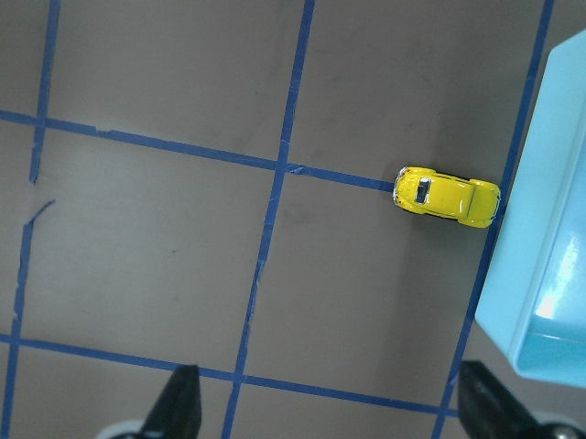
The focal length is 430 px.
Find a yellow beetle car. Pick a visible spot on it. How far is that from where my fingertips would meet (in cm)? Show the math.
Where the fingertips would meet: pixel (326, 372), depth: about 16.0 cm
Yellow beetle car: pixel (422, 191), depth: about 41.9 cm
Forward = object depth - fingertip depth = 41.9 - 16.0 = 25.9 cm
Right of the fingertips: about 11.4 cm
Down from the fingertips: about -8.5 cm
Straight-line distance = sqrt(forward^2 + right^2 + down^2) = sqrt(25.9^2 + 11.4^2 + (-8.5)^2) = 29.5 cm
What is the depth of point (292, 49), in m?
0.424
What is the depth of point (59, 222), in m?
0.444
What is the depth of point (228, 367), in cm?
47.5
